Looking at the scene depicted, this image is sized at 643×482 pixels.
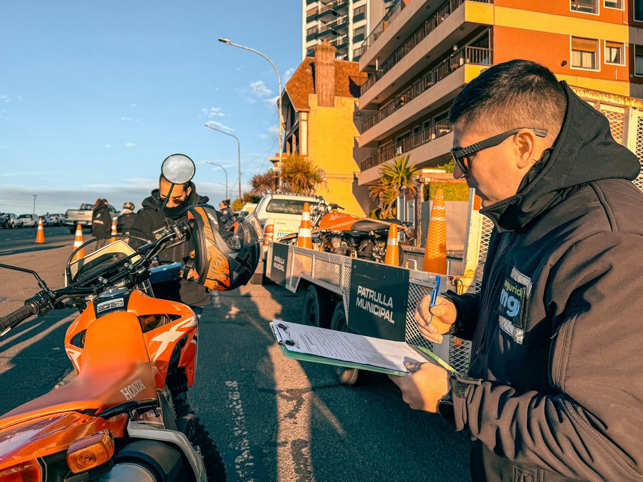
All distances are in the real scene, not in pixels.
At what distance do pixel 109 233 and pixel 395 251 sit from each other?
8458mm

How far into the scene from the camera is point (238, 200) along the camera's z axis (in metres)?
47.1

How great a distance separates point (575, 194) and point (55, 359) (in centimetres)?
537

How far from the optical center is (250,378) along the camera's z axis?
15.1ft

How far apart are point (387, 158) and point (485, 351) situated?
98.2 ft

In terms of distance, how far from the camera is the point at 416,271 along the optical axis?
3211 mm

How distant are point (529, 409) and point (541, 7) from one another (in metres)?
26.1

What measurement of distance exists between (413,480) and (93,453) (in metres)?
2.17

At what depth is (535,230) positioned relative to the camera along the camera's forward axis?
122 centimetres

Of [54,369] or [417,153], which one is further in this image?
[417,153]

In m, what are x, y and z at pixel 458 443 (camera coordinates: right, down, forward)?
(0.99, 1.46, 3.34)

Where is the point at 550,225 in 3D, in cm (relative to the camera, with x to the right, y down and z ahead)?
(58, -4, 117)

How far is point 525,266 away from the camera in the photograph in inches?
46.5

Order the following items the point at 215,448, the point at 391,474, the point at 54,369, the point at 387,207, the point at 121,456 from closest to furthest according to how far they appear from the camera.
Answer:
the point at 121,456, the point at 215,448, the point at 391,474, the point at 54,369, the point at 387,207

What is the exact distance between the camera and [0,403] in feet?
12.5

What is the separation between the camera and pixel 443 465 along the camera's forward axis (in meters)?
3.04

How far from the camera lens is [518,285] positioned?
3.97 feet

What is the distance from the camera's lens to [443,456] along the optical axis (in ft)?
10.4

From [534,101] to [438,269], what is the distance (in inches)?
132

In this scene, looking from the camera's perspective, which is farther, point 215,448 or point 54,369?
point 54,369

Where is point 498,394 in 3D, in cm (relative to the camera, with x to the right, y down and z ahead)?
(42, 37, 110)

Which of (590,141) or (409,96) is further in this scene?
(409,96)

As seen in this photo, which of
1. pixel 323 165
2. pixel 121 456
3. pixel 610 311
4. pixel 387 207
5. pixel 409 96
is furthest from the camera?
pixel 323 165
